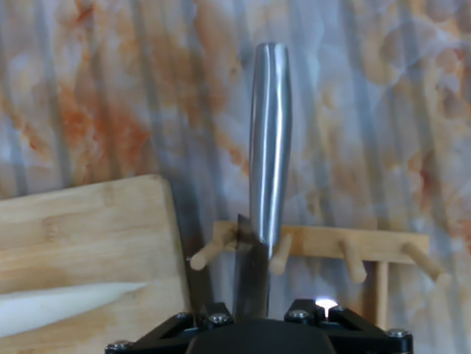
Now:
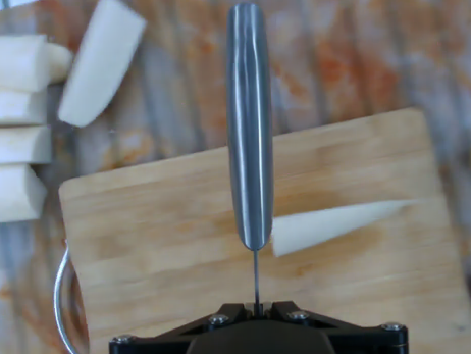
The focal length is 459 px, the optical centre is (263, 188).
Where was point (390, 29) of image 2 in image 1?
[142, 78]
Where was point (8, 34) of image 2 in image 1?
out of view
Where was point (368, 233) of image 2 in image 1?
[95, 317]
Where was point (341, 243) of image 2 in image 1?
[65, 327]
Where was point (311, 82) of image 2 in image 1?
[53, 136]
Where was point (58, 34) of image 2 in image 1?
out of view
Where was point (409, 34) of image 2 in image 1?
[162, 84]
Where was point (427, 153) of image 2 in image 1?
[165, 229]
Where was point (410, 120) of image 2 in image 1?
[147, 190]
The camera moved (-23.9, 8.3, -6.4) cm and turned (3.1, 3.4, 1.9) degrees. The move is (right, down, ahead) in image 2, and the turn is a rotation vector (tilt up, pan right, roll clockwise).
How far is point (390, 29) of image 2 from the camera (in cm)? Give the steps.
In image 1: (142, 78)
Lens distortion: small
Corrected for the turn = (142, 78) rotated by (-3.1, -3.4, -1.9) degrees = (111, 107)
Disparity in x = 111 - 390 = -279 px
Pixels from centre = 111 - 263 = -152 px
Depth = (focal length * move right - pixels from centre * move ahead) / disparity = (459 * (-23.9) - (-152) * (-6.4)) / (-279) = (-10970.1 - 972.8) / (-279) = -11942.9 / (-279) = 42.8 cm
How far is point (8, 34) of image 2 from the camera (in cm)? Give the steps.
In image 1: out of view, so can't triangulate
Estimated depth: about 44.5 cm
